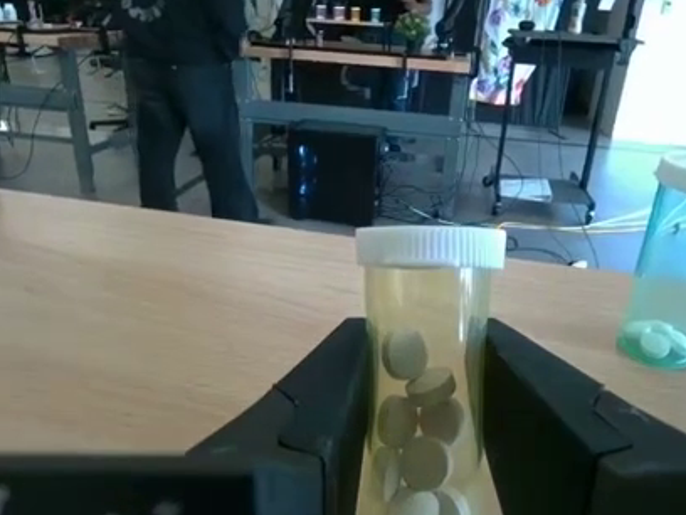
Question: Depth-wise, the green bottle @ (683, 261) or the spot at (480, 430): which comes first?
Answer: That's the spot at (480, 430).

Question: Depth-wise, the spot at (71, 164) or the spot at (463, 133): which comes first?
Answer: That's the spot at (463, 133).

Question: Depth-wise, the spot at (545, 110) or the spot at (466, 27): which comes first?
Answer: That's the spot at (466, 27).

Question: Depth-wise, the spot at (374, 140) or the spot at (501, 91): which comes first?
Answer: That's the spot at (374, 140).

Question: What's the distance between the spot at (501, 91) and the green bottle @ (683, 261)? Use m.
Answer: roughly 3.78 m

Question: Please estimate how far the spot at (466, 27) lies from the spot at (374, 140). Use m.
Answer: About 1.05 m apart.

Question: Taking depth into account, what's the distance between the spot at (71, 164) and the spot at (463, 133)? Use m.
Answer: Close to 2.60 m.

